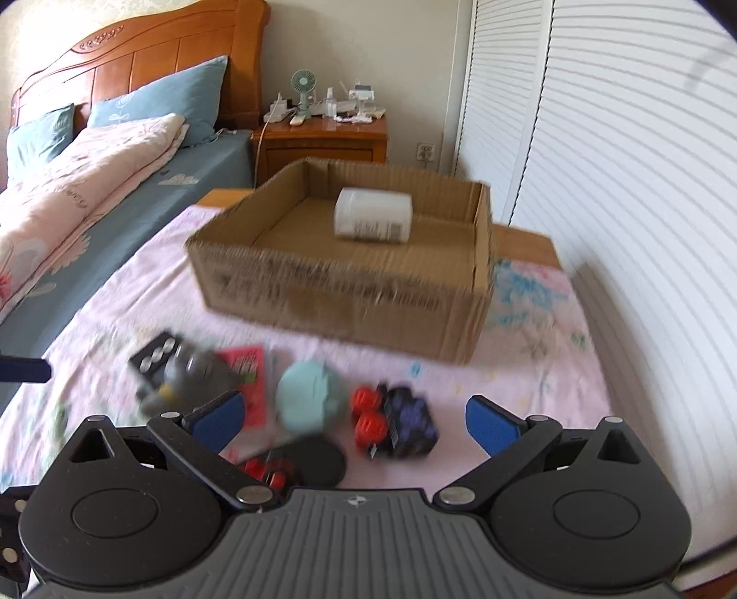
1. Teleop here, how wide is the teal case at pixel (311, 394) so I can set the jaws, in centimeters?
I'd estimate 5.4 cm.
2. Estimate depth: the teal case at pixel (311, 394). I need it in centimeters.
About 23.0 cm.
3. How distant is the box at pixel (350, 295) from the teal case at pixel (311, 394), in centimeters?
That's roughly 7.6 cm.
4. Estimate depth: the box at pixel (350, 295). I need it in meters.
Roughly 0.250 m from the viewpoint.
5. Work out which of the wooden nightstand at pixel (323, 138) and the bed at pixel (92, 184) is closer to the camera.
The closer one is the bed.
